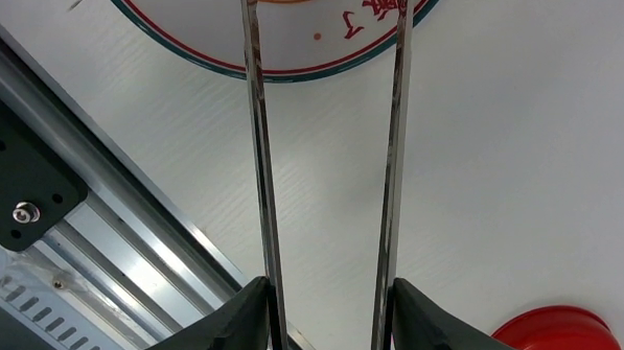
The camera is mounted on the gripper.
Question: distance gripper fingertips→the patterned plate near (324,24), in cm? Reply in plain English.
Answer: The patterned plate near (324,24) is located 14.1 cm from the end effector's fingertips.

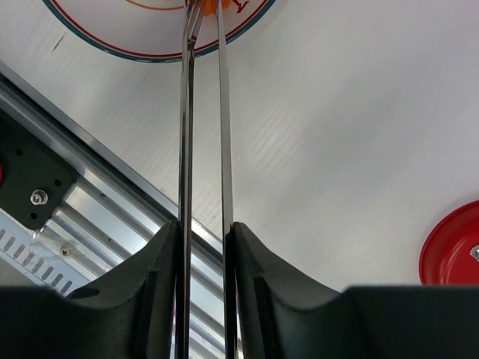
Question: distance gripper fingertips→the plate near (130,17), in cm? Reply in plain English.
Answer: The plate near (130,17) is located 18.0 cm from the end effector's fingertips.

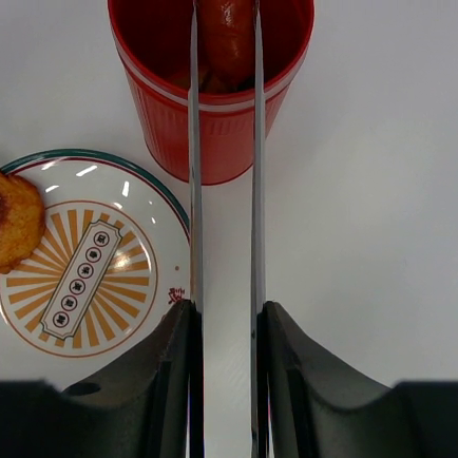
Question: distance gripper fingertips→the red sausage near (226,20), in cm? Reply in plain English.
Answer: The red sausage near (226,20) is located 13.7 cm from the end effector's fingertips.

